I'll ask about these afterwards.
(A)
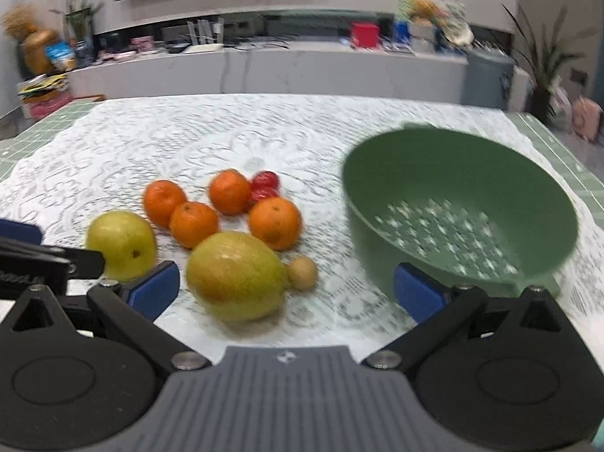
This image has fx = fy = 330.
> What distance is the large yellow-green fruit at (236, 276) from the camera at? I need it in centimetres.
20.0 cm.
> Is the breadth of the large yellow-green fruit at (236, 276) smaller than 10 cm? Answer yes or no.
Yes.
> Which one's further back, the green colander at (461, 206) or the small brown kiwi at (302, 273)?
The green colander.
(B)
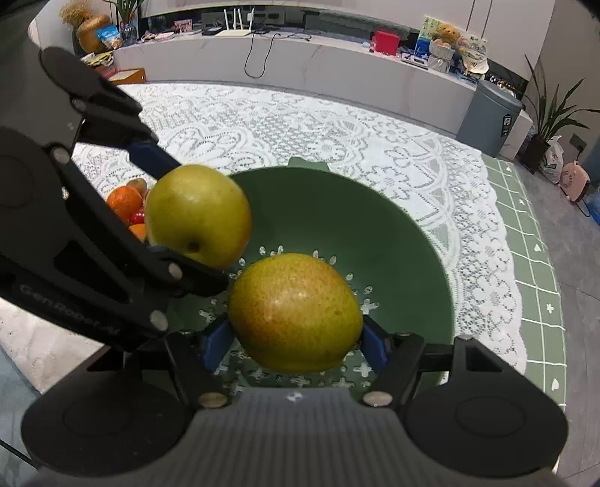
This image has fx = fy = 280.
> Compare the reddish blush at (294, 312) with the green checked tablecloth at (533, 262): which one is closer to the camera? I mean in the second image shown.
The reddish blush.
